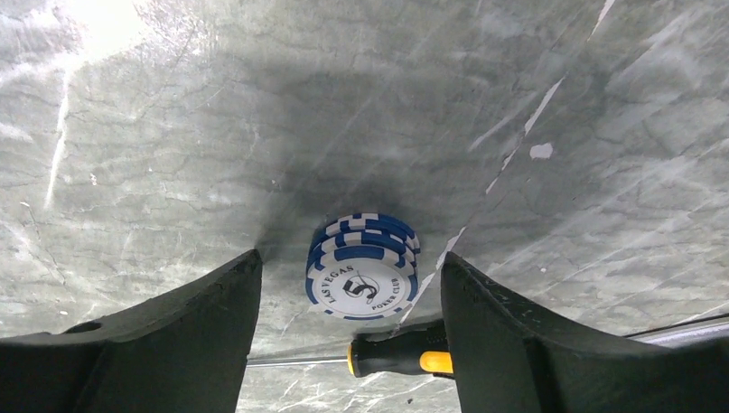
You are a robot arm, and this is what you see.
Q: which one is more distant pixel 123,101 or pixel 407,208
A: Pixel 407,208.
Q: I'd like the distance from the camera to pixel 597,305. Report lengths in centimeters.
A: About 17.6 cm.
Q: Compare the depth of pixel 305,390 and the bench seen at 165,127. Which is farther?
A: Pixel 305,390.
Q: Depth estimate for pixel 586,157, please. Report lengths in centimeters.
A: About 12.2 cm.
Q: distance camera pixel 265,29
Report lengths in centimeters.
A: About 9.6 cm.
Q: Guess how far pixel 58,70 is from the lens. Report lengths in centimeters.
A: About 10.2 cm.
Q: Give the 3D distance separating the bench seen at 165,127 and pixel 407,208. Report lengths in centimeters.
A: About 8.0 cm.
